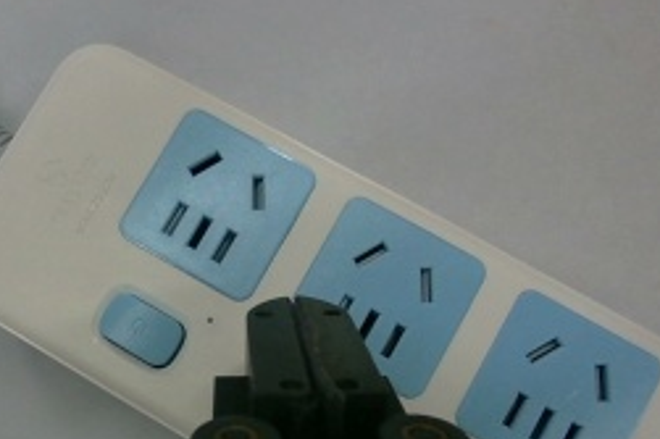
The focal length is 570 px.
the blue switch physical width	0.01m
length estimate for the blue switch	0.02m
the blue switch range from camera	0.13m
